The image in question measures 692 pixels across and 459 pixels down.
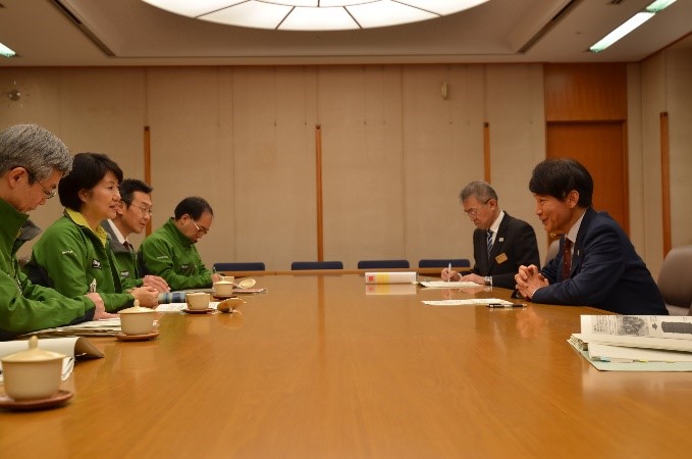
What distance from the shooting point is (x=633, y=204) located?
9898 millimetres

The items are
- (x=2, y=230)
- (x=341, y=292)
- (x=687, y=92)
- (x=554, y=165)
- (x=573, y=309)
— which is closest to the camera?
(x=2, y=230)

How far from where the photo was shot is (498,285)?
15.7 ft

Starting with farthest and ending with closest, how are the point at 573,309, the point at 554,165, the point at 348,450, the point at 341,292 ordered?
the point at 341,292 > the point at 554,165 > the point at 573,309 > the point at 348,450

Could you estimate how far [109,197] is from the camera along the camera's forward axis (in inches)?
136

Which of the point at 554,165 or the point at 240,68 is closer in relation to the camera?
the point at 554,165

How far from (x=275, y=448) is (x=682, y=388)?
0.83 metres

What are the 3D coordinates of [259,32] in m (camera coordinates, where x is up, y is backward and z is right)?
(2.41, -8.99, -1.06)

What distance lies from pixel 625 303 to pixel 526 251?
77.8 inches

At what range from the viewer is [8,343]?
1.67m

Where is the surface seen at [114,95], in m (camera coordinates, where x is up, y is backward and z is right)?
(1.78, -9.78, -3.08)

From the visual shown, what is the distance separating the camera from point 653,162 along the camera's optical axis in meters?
9.57

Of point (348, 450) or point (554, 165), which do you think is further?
point (554, 165)

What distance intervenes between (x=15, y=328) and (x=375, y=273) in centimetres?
298

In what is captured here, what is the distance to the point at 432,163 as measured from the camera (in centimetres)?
989

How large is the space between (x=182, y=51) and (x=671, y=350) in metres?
8.24

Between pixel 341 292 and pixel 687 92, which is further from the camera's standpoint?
pixel 687 92

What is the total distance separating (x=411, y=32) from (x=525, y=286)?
6182 millimetres

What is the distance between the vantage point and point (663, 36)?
8633 mm

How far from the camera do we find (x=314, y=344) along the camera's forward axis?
2.07 meters

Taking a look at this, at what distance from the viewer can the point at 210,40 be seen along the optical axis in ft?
29.6

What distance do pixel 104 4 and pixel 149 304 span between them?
5.65m

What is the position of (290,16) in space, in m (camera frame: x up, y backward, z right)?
(2.28, -7.88, -0.59)
